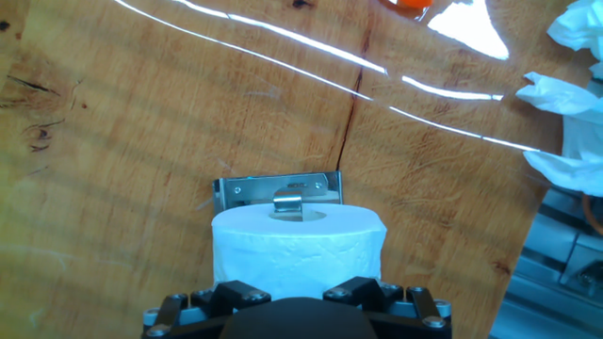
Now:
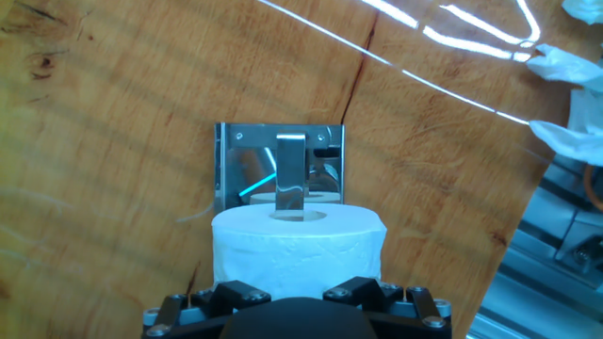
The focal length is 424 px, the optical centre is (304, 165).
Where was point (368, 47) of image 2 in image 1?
[358, 90]
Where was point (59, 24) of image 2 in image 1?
[53, 96]
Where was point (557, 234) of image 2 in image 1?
[560, 258]
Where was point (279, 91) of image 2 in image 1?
[273, 142]
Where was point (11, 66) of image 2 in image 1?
[9, 140]
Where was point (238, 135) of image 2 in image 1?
[236, 189]
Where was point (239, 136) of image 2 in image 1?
[237, 190]
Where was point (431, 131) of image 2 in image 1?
[427, 167]
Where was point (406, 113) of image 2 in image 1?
[400, 152]
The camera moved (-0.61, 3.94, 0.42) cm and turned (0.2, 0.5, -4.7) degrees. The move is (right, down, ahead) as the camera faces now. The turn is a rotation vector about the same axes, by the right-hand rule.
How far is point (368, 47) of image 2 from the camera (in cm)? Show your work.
Same point in image 1: (358, 90)
Lens distortion: small
With the camera's turn undone = (358, 90) rotated by (-0.2, -0.5, 4.7) degrees = (360, 96)
Shift in y = 96 - 47 = 49 px
Pixels from centre = 96 - 165 = -69 px
Depth = (focal length * move down - pixels from centre * move ahead) / shift = (424 * 3.94 - (-69) * 0.42) / 49 = (1670.56 - (-28.98)) / 49 = 1699.54 / 49 = 34.7 cm
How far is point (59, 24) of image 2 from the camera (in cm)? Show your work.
Same point in image 1: (53, 96)
Lens distortion: small
With the camera's turn undone = (53, 96) rotated by (-0.2, -0.5, 4.7) degrees = (55, 77)
Shift in y = 77 - 24 = 53 px
Pixels from centre = 77 - 165 = -88 px
Depth = (focal length * move down - pixels from centre * move ahead) / shift = (424 * 3.94 - (-88) * 0.42) / 53 = (1670.56 - (-36.96)) / 53 = 1707.52 / 53 = 32.2 cm
